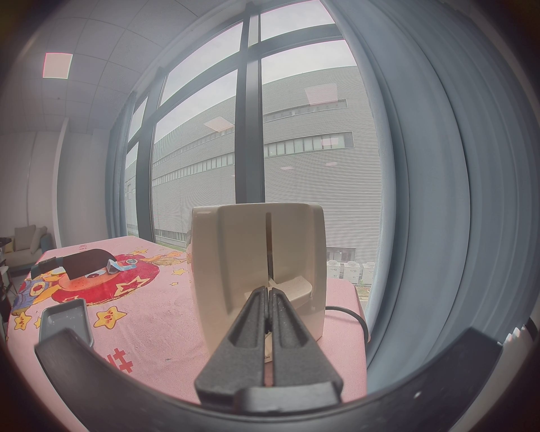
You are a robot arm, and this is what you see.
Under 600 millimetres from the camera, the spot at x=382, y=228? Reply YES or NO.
YES.
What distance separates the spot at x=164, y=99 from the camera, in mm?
1242 millimetres.
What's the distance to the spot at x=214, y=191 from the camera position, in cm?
89.1 centimetres.
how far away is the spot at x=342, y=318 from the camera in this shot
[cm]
16.4 centimetres.
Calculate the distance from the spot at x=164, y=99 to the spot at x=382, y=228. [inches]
92.4 inches.
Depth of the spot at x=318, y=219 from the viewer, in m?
0.126 metres.
